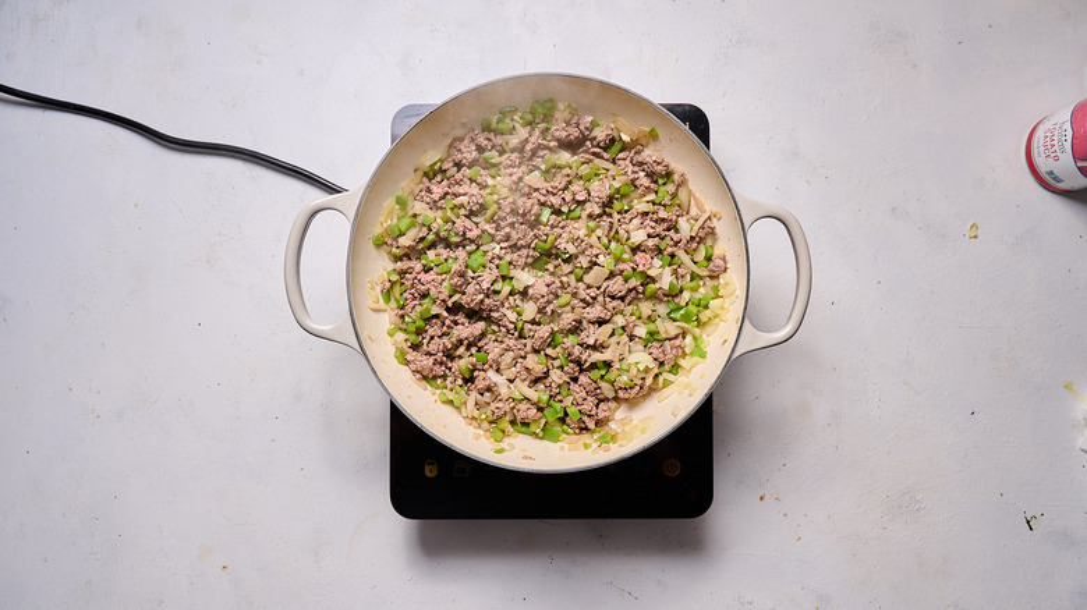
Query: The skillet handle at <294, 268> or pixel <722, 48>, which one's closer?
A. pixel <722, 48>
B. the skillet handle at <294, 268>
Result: B.
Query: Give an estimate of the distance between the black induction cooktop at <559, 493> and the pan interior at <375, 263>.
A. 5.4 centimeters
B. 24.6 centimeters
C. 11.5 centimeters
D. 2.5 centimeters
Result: B.
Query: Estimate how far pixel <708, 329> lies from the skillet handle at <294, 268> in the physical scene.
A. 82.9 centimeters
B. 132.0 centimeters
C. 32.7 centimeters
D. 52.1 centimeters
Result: C.
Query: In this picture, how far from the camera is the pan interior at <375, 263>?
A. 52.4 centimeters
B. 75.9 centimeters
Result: B.
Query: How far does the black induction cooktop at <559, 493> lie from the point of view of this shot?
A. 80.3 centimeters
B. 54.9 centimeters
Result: A.
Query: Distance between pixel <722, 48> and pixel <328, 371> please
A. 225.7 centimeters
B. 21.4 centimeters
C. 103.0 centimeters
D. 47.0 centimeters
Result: D.
